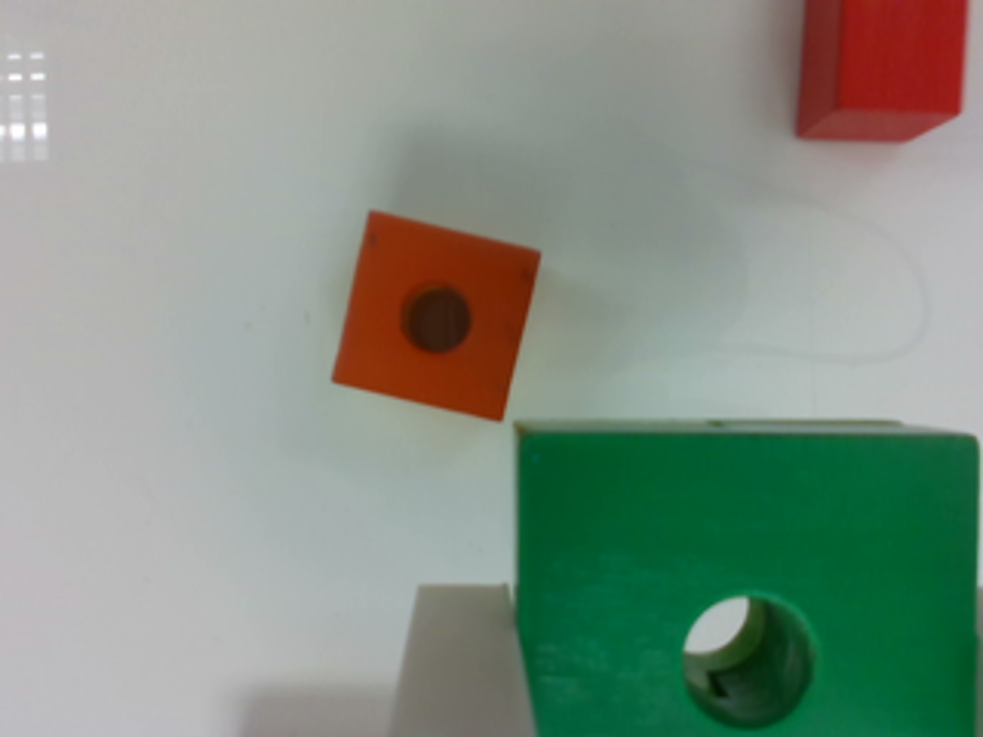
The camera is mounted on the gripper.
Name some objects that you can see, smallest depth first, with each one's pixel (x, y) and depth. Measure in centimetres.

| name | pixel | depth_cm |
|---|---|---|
| red block | [870, 69] | 20.0 |
| orange block | [434, 314] | 20.2 |

